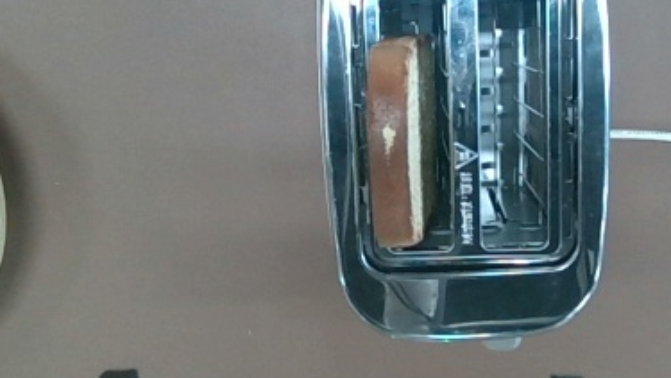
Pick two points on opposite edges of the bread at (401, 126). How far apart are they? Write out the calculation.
Physical size ≈ 10.2 cm
Opposite edges: (401, 38), (401, 246)
Size in the image = 246 - 38 = 208 px
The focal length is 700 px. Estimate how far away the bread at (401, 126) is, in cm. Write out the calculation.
Distance = focal length × physical size / size in the image = 700 × 10.2 / 208 = 34.3 cm
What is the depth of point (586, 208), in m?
0.378
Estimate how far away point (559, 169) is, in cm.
38.3
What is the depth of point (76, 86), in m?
0.558
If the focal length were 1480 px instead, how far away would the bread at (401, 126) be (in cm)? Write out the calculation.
Distance = focal length × physical size / size in the image = 1480 × 10.2 / 208 = 72.6 cm
